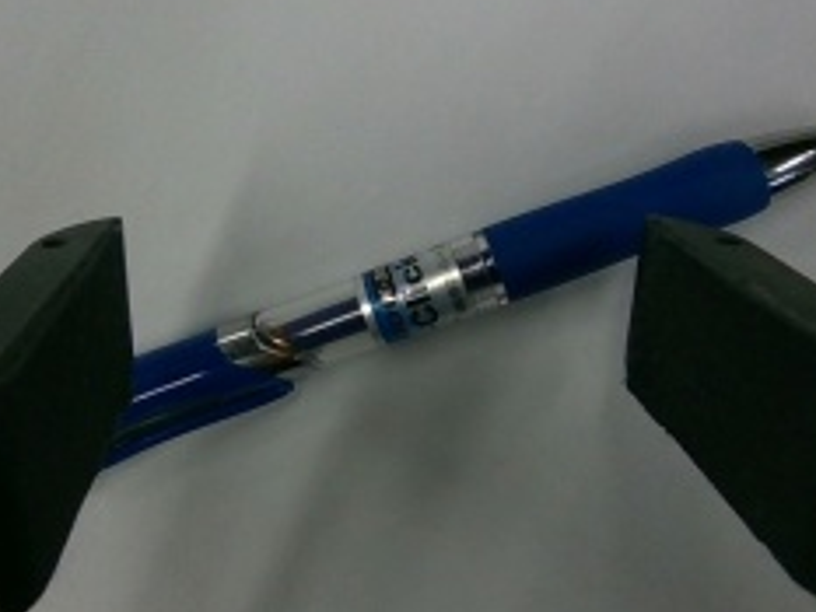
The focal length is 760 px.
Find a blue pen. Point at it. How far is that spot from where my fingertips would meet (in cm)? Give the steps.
Where the fingertips would meet: at (386, 261), depth ~ 11.4 cm
Blue pen: at (211, 375), depth ~ 11.8 cm
Ahead = object depth - fingertip depth = 11.8 - 11.4 = 0.4 cm
Right of the fingertips ~ -2.7 cm
Down from the fingertips ~ 1.8 cm
Distance = sqrt(ahead**2 + right**2 + down**2) = sqrt(0.4**2 + (-2.7)**2 + 1.8**2) = 3.3 cm
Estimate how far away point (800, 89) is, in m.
0.112
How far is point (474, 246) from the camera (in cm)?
11.1
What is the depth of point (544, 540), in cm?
11.9
